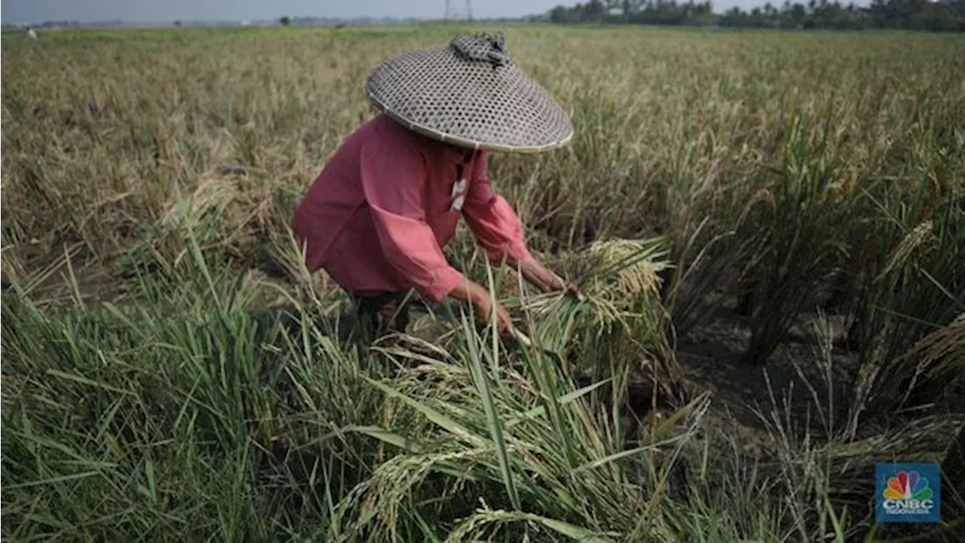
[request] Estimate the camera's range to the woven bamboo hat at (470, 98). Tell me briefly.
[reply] It's 154 centimetres away.
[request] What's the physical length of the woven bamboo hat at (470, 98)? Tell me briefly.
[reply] About 48 centimetres, I think.
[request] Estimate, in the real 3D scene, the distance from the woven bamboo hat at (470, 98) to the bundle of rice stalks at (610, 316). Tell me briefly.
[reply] It comes to 63 centimetres.
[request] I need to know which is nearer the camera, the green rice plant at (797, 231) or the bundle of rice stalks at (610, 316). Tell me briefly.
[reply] It looks like the bundle of rice stalks is nearer.
